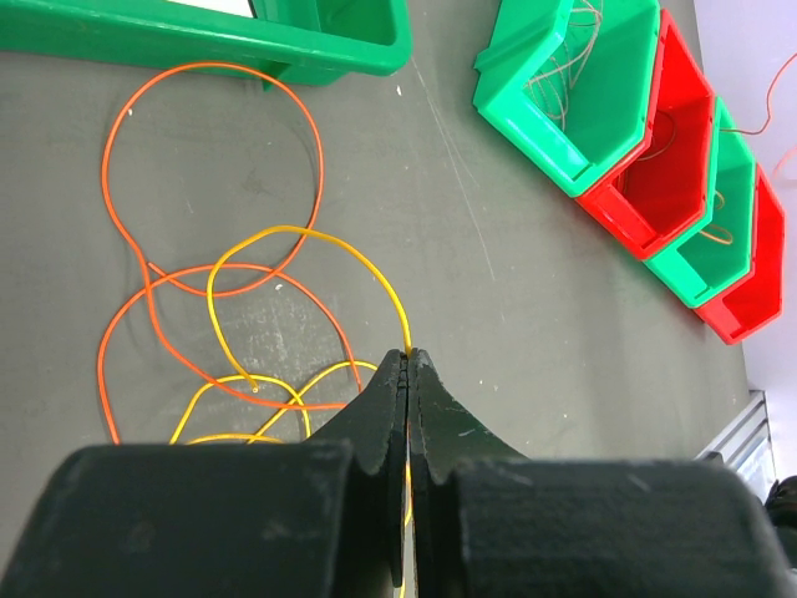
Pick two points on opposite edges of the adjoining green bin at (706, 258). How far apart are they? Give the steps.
Actual size ≈ 18.7 cm
Edge pixels: (683, 300), (749, 148)
Size in pixels = √((749 - 683)² + (300 - 148)²) = 166 px
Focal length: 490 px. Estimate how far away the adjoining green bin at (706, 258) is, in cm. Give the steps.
Distance = focal length · actual size / size in pixels = 490 · 18.7 / 166 = 55.2 cm
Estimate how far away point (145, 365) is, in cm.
21.8
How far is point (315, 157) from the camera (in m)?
0.280
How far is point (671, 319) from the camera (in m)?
0.563
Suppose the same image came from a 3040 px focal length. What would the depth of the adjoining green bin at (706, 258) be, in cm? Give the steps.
Distance = focal length · actual size / size in pixels = 3040 · 18.7 / 166 = 342.5 cm
